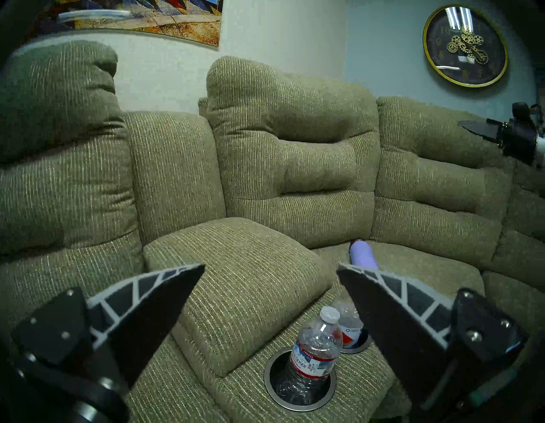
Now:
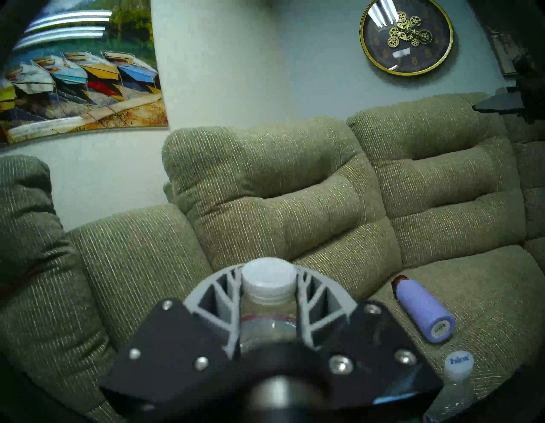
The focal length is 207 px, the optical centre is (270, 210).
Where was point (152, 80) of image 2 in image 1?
[217, 2]
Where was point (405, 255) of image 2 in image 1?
[374, 229]
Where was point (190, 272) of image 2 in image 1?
[204, 174]
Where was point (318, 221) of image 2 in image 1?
[315, 172]
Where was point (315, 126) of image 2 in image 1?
[346, 92]
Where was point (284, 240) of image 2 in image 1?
[283, 176]
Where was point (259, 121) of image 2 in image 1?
[301, 67]
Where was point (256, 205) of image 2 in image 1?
[270, 141]
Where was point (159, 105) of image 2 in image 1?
[215, 26]
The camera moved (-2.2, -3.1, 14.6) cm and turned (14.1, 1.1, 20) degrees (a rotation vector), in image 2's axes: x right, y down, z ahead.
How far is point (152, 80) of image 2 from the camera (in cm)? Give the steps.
Same point in image 1: (217, 2)
Lens distortion: too large to triangulate
Estimated depth: about 79.5 cm
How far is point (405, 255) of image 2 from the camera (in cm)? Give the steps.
Same point in image 1: (374, 229)
Lens distortion: too large to triangulate
Estimated depth: about 74.0 cm
